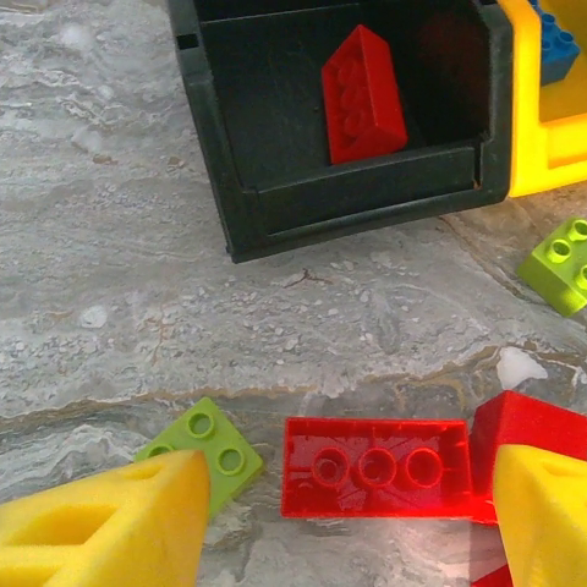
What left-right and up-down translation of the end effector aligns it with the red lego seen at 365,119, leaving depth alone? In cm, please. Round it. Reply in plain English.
The planar move that aligns the end effector with the red lego seen at 365,119 is 1cm right and 5cm up.
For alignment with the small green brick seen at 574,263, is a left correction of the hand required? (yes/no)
no
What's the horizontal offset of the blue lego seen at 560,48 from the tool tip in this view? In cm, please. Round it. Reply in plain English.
Centering the tool tip on the blue lego seen at 560,48 calls for a sideways translation of 11cm right.
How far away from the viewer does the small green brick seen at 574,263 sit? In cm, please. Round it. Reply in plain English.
The depth of the small green brick seen at 574,263 is 21cm.
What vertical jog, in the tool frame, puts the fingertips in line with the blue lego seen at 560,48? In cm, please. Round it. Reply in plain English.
The gripper's vertical error to the blue lego seen at 560,48, expressed in its own frame, is 8cm up.
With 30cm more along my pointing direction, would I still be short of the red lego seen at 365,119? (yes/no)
no
